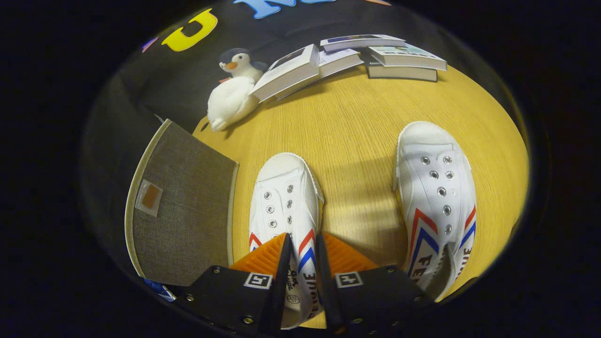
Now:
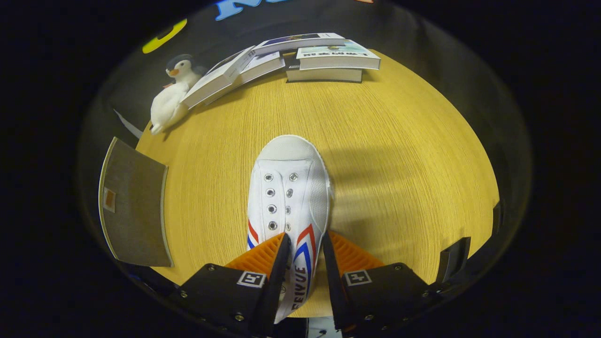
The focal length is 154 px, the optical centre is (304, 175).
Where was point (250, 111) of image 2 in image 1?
[345, 102]
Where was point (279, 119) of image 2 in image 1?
[384, 110]
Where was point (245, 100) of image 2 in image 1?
[332, 93]
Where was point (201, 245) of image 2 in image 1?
hidden
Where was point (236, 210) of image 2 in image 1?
[362, 209]
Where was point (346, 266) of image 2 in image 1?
on the gripper
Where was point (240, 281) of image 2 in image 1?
on the gripper
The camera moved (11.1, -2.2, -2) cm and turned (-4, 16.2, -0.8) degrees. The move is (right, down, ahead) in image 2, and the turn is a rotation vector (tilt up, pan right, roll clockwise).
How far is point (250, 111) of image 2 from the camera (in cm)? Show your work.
Same point in image 1: (345, 102)
Lens distortion: too large to triangulate
Depth by eye: about 25.9 cm
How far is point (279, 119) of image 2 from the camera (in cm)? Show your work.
Same point in image 1: (384, 110)
Lens distortion: too large to triangulate
Depth by eye: about 23.8 cm
